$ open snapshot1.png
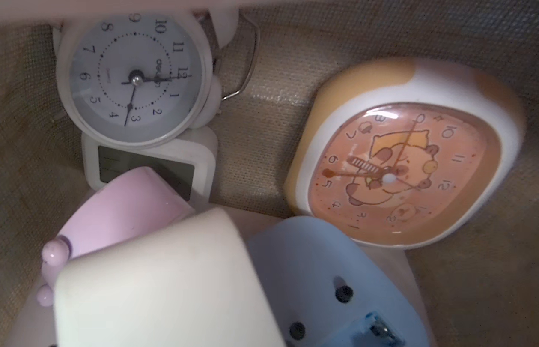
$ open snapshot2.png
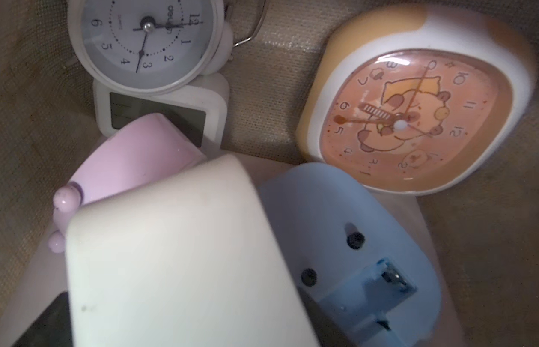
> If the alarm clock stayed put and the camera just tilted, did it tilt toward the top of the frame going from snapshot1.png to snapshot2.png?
no
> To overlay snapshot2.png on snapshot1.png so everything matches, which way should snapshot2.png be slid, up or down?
down
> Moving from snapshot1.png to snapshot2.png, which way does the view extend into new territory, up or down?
down
